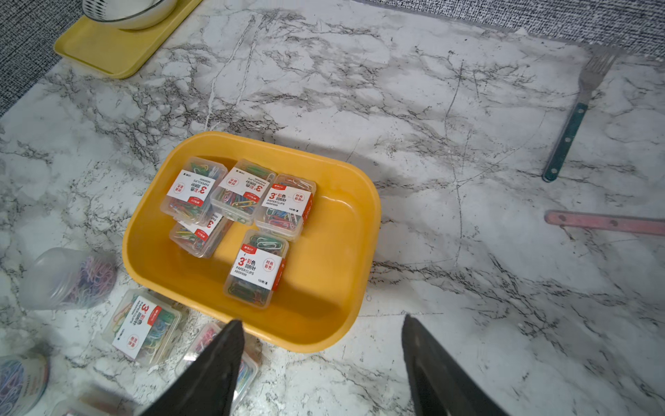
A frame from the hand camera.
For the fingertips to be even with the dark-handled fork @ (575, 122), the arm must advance 24.3 cm.
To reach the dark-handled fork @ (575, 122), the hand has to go right.
